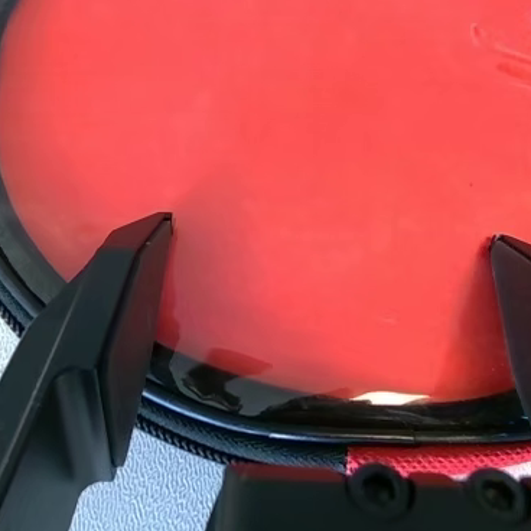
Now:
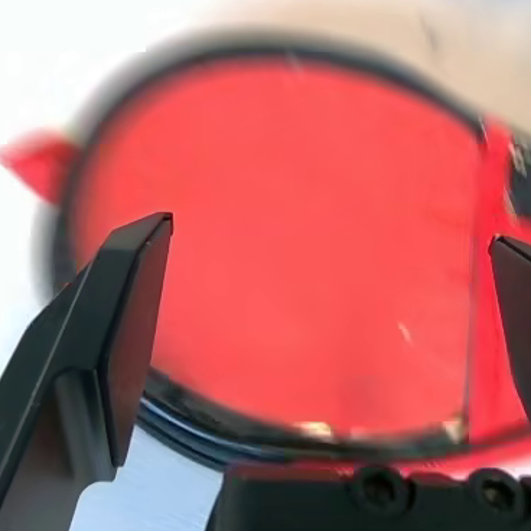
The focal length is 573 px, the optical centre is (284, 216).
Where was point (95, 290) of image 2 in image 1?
on the gripper
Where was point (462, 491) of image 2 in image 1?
on the gripper
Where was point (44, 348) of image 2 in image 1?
on the gripper
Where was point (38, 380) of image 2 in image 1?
on the gripper
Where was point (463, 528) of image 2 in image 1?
on the gripper
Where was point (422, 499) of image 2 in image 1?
on the gripper
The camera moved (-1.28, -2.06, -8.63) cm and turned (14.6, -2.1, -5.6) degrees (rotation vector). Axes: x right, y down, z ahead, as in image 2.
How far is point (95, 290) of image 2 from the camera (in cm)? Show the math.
Same point in image 1: it moves with the camera, so can't triangulate
Depth by eye ≈ 9.3 cm
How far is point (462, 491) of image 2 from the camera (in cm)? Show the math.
Same point in image 1: it moves with the camera, so can't triangulate
Depth by eye ≈ 6.0 cm
